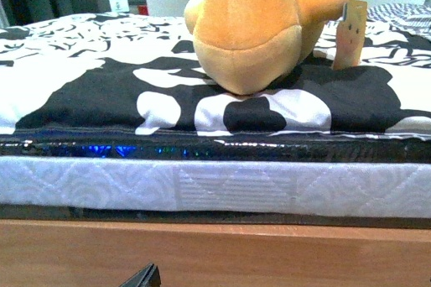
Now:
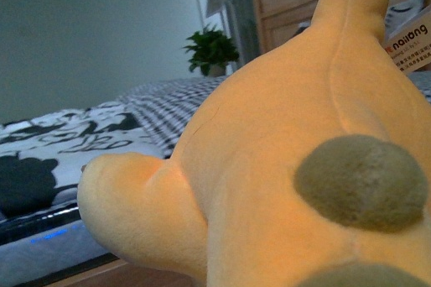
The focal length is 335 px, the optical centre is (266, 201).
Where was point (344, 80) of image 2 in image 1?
out of view
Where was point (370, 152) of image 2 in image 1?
out of view
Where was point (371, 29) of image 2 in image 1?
out of view
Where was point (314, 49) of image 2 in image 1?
out of view
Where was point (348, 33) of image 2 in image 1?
out of view
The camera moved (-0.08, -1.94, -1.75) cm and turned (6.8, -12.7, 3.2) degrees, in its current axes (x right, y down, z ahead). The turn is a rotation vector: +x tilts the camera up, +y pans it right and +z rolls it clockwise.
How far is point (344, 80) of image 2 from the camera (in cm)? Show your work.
Match in image 1: out of view, so can't triangulate
Estimated depth ≈ 11.5 cm
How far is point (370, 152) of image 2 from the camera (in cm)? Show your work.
Match in image 1: out of view, so can't triangulate
Estimated depth ≈ 6.8 cm
